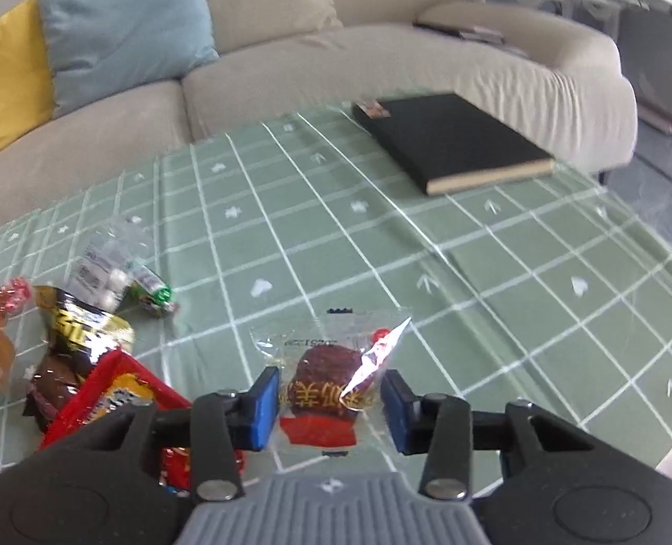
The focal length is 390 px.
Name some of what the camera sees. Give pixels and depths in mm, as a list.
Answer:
- red label [318, 432]: 117 mm
- green checked tablecloth [391, 258]: 257 mm
- black book [453, 140]: 347 mm

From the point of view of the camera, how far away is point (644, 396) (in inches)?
6.21

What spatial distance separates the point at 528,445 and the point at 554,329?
0.160 meters

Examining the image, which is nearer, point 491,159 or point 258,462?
point 258,462

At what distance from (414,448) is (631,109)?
3.488 feet

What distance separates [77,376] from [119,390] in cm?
4.0

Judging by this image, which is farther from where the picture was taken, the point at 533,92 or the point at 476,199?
the point at 533,92

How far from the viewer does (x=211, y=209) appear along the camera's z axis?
325 mm

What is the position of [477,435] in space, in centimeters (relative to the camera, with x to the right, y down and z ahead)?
(3.4, 3.9, 8.4)

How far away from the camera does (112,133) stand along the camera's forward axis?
53.2cm

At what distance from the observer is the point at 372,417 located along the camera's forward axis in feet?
0.389

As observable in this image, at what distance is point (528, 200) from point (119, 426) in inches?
12.45

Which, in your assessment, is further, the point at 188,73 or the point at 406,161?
the point at 188,73

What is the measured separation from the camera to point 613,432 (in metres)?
0.149

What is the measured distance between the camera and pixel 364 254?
0.859ft

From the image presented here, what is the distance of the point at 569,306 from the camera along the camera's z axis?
0.691 feet

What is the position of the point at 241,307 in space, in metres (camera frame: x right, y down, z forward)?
(-0.059, 0.022, 0.239)

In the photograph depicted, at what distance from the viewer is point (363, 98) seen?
0.514 metres
